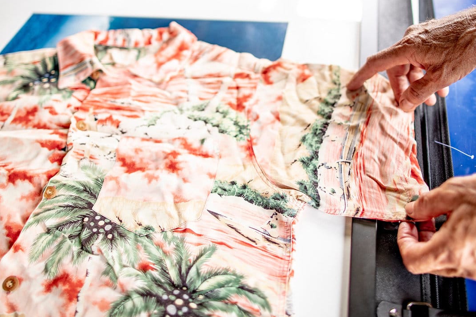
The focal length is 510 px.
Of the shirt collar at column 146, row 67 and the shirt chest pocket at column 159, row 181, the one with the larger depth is the shirt collar.
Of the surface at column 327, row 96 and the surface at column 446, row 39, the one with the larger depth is the surface at column 327, row 96.
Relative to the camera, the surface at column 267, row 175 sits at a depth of 59.5 cm.
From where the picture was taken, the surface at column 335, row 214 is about 59.5 cm away.
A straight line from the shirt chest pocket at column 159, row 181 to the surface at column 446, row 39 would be 36.5 cm long.
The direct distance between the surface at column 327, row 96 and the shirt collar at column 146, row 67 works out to 26.2 cm.
